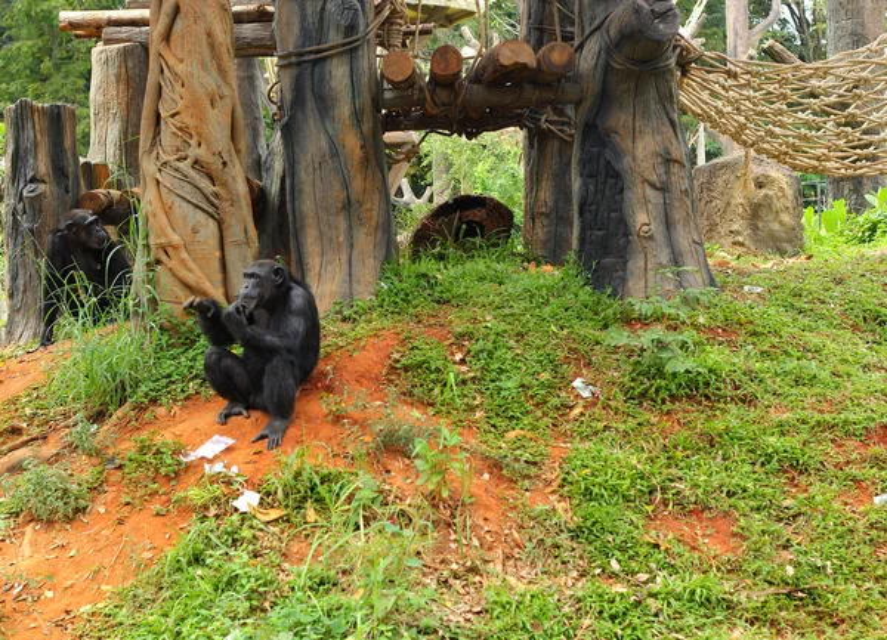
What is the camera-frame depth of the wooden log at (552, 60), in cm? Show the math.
Edge pixels: (555, 41), (555, 83)
Actual size parallel to the image plane ≈ 26.4 cm
Size in the image = 83 - 41 = 42 px
Focal length ≈ 850 px
Depth = focal length × actual size / size in the image = 850 × 26.4 / 42 = 534.3 cm
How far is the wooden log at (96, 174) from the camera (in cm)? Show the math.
Edge pixels: (85, 158), (85, 190)
Actual size parallel to the image plane ≈ 26.2 cm
Size in the image = 190 - 158 = 32 px
Depth = focal length × actual size / size in the image = 850 × 26.2 / 32 = 695.9 cm
